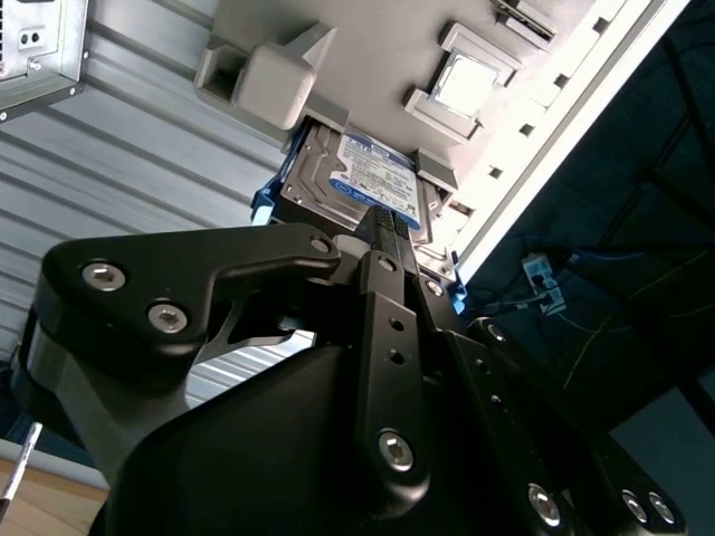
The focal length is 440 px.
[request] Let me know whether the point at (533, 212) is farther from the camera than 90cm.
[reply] yes
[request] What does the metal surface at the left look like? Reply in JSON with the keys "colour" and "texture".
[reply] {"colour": "silver-grey", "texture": "ribbed with parallel grooves"}
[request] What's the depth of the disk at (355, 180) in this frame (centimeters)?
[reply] 26cm
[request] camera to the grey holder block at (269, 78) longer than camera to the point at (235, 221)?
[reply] no
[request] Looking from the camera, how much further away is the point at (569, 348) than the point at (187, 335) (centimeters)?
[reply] 145cm
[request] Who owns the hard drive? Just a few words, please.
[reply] Can't tell from the photo.
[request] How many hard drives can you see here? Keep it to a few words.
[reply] Just one.
